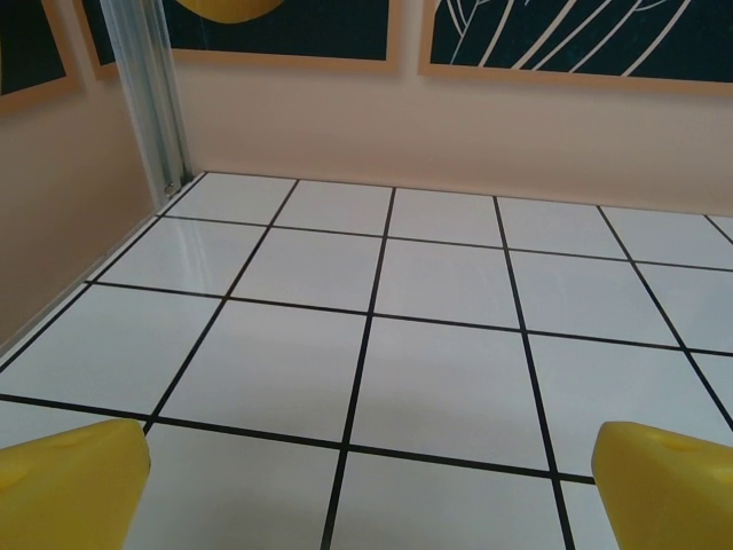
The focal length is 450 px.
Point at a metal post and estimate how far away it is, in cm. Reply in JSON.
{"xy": [149, 92], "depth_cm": 45.3}
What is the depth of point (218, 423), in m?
0.229
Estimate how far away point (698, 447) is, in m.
0.076
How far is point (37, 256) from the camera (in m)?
0.343
